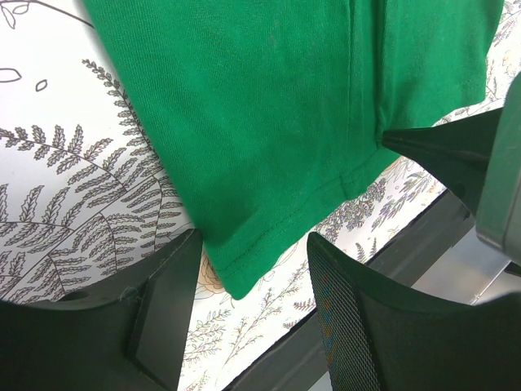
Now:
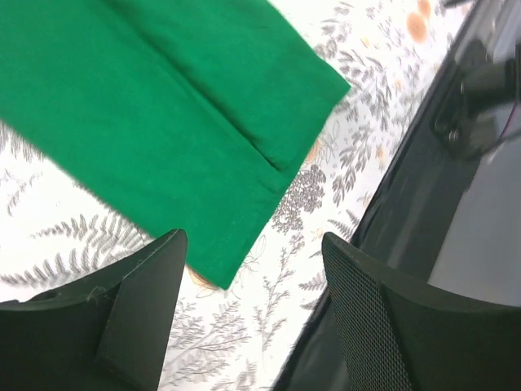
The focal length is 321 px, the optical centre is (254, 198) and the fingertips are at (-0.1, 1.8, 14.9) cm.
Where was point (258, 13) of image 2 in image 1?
out of view
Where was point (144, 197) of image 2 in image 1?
[204, 141]
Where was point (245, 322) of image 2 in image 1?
[224, 334]
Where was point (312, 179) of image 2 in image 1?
[373, 194]
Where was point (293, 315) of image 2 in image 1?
[271, 332]
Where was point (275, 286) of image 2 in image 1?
[273, 301]
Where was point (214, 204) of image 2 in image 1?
[280, 187]
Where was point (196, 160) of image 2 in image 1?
[294, 111]
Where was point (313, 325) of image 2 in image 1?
[277, 344]
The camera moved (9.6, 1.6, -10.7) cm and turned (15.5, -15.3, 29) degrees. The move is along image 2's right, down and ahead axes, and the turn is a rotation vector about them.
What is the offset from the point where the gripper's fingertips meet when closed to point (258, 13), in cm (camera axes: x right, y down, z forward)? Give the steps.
Match in image 1: out of view, so can't triangulate
Depth ≈ 29.7 cm
Right of the camera ≈ 0.3 cm
Down from the camera ≈ -17.3 cm
Offset = (right, down, depth) - fingertips = (0.3, -17.3, 29.7) - (-0.1, 1.8, 14.9) = (0.4, -19.1, 14.8) cm
Would closing now pinch that exact spot? no
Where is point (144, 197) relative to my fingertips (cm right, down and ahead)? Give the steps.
Match in image 1: (204, 141)
Lens distortion: small
Corrected for the turn = (204, 141) rotated by (-15.5, 15.3, -29) degrees = (288, 235)
Parallax in x = 288 - 144 = 144 px
Pixels from centre = 288 - 254 = 34 px
Depth = (focal length * move right - pixels from centre * move ahead) / parallax = (321 * 9.6 - 34 * (-10.7)) / 144 = (3081.6 - (-363.8)) / 144 = 3445.4 / 144 = 23.9 cm
Right of the camera = (x - centre x) * depth / focal length = (144 - 254) * 23.9 / 321 = -8.2 cm
Down from the camera = (y - centre y) * depth / focal length = (197 - 198) * 23.9 / 321 = -0.1 cm
Offset = (right, down, depth) - fingertips = (-8.2, -0.1, 23.9) - (-0.1, 1.8, 14.9) = (-8.1, -1.9, 9.0) cm
Would closing now pinch that exact spot? no
